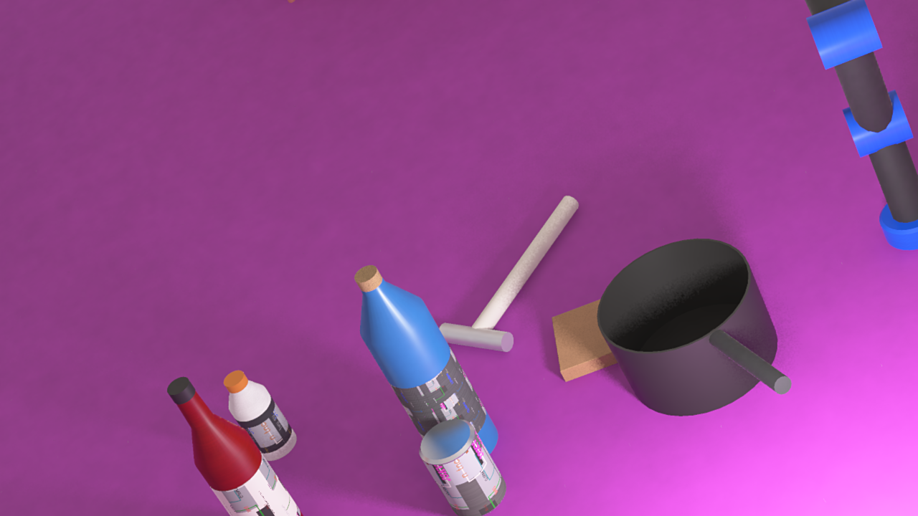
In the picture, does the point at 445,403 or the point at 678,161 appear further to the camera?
the point at 678,161

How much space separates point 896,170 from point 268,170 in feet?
3.857

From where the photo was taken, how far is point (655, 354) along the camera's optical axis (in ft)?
8.583

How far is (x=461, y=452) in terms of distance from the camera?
8.648 ft

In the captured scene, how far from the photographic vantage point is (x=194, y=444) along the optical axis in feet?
8.778

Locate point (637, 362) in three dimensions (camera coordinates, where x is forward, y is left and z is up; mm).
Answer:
(2644, -216, -126)

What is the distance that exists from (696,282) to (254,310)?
74.6 centimetres

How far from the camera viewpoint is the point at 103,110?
386.5 cm

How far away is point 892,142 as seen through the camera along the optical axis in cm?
264.3

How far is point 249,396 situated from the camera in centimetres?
289.0

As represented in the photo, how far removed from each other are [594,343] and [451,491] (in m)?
0.296

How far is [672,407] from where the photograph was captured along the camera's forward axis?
268.1 cm

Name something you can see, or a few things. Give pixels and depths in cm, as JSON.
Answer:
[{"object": "pot", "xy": [680, 314], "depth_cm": 282.0}, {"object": "bottle", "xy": [417, 358], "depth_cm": 266.2}]

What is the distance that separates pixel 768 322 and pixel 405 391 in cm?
45.6

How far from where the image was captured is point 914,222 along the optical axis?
272.2cm

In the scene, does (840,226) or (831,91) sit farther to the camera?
(831,91)

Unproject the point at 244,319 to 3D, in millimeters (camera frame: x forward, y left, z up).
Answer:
(3216, 316, -91)

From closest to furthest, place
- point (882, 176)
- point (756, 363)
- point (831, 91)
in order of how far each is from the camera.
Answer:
point (756, 363) < point (882, 176) < point (831, 91)
